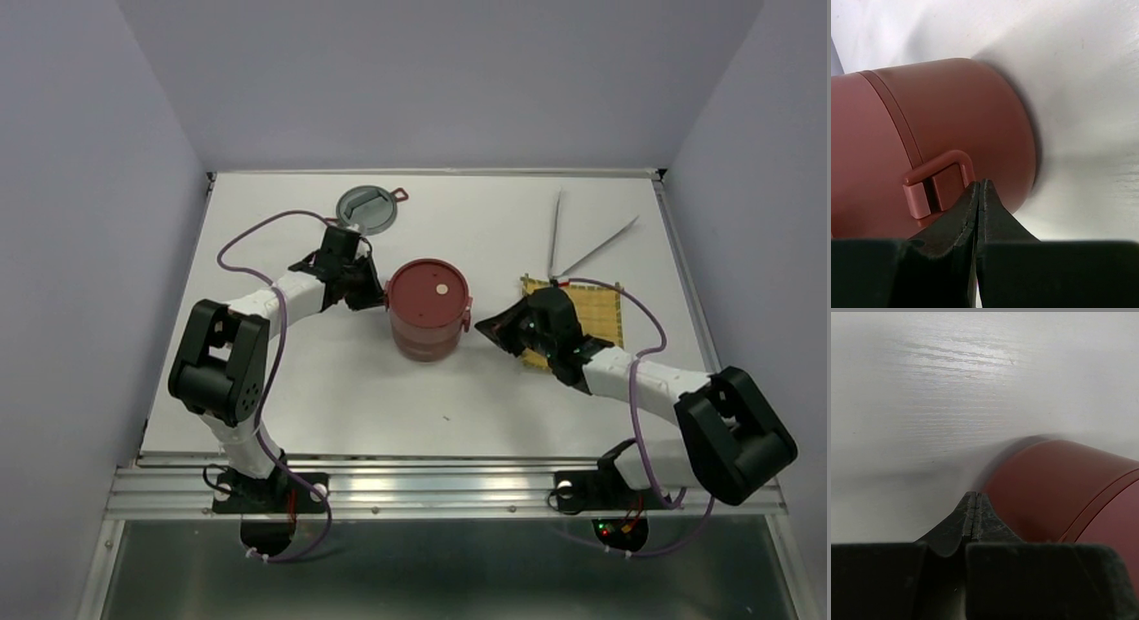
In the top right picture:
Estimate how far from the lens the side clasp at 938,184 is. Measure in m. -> 0.159 metres
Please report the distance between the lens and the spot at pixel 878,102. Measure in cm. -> 16.4 centimetres
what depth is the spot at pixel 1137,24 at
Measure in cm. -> 13.6 centimetres
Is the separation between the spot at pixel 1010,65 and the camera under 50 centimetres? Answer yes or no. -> yes
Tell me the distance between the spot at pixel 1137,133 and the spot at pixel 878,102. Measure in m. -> 0.141 metres
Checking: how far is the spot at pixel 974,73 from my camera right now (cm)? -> 20.8 centimetres
